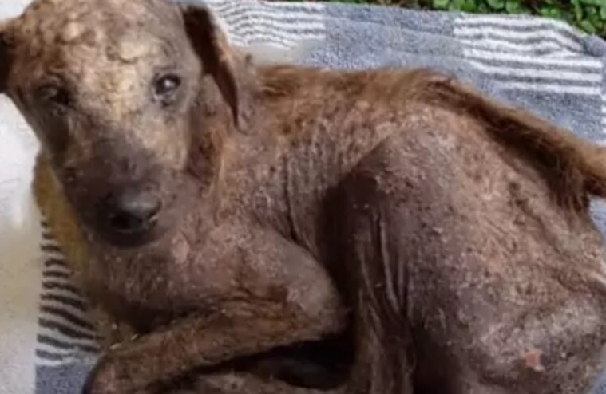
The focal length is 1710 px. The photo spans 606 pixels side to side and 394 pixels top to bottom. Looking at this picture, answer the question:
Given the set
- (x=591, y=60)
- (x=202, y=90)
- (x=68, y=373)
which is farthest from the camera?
(x=591, y=60)

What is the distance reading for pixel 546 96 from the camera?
54.2 inches

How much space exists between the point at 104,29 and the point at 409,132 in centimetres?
21

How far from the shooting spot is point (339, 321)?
1.07 m

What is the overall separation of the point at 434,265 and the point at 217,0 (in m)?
0.50

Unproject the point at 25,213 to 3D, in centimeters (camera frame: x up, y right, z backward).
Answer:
(-1, -21, -130)

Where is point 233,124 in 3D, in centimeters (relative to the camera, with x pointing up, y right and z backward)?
(4, -4, -104)

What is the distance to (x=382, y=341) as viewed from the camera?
3.49 ft

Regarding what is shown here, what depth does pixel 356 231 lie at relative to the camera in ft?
3.43

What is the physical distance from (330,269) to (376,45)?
375mm

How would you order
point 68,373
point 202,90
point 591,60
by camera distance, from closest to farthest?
point 202,90 → point 68,373 → point 591,60

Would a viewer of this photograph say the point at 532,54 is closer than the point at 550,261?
No

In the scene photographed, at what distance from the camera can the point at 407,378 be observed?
107 centimetres

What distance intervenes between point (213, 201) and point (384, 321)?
13 cm

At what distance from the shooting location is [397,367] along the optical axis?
1065mm

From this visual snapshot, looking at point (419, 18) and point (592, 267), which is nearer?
point (592, 267)

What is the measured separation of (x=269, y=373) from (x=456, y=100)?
0.69 feet

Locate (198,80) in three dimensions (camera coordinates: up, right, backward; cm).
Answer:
(7, -6, -101)

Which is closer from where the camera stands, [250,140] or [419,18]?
[250,140]

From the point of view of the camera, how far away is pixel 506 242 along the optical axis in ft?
3.47

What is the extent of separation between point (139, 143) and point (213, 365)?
189mm

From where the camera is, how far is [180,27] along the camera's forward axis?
100 cm

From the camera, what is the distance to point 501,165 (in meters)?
1.07
